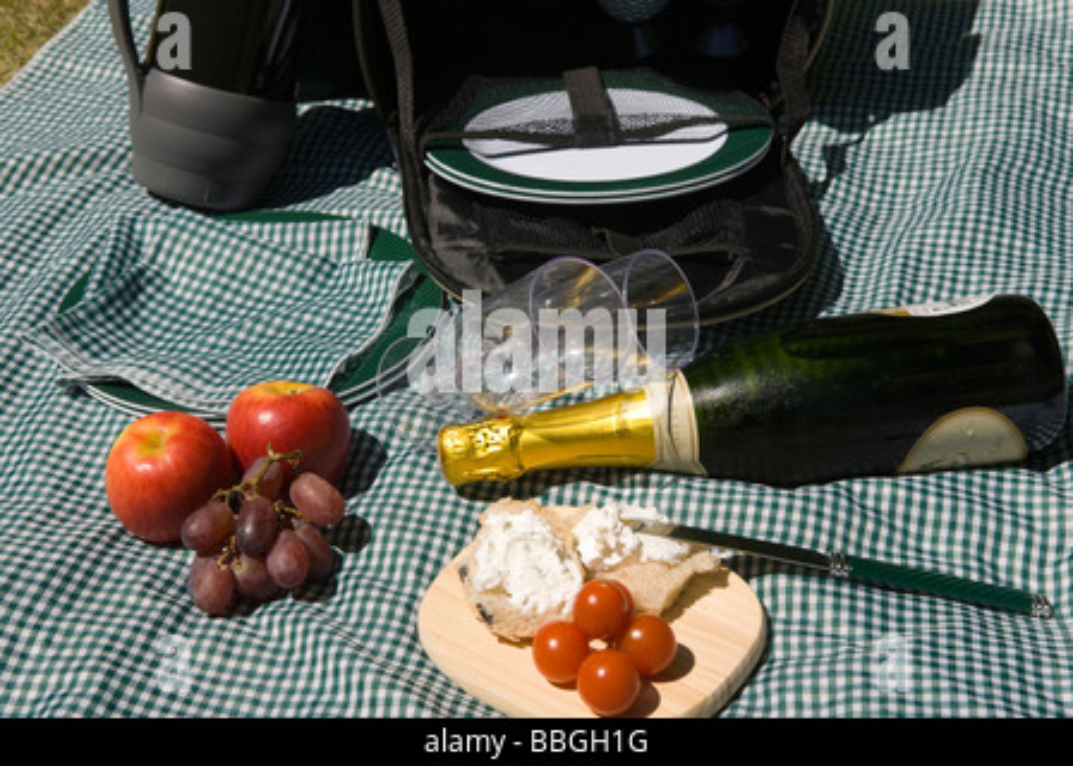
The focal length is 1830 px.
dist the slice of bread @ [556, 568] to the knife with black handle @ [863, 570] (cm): 14.3
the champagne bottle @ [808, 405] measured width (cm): 7.5
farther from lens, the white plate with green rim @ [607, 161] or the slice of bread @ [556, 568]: white plate with green rim
